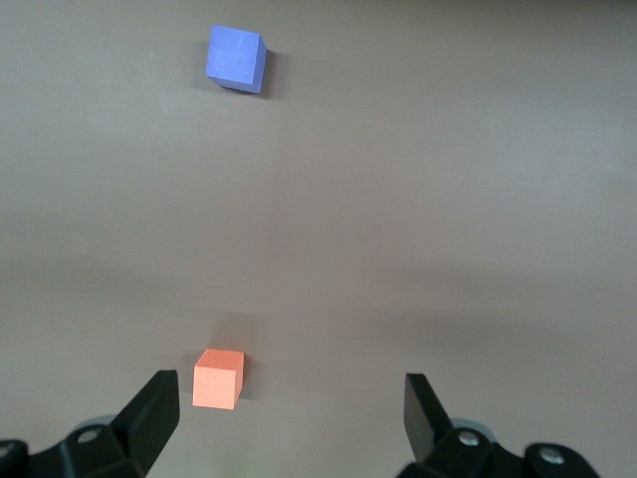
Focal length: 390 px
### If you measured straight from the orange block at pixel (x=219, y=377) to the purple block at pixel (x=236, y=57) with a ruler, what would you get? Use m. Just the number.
0.434

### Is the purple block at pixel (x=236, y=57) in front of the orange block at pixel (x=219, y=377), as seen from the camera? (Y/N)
Y

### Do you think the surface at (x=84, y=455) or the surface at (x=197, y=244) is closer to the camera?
surface at (x=84, y=455)

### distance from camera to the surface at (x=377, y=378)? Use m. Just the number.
0.614

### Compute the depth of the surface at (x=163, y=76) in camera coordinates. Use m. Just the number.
0.531

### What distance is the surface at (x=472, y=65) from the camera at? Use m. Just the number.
0.527

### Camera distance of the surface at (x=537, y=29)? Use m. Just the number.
0.518

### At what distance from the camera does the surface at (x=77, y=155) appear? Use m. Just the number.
0.551

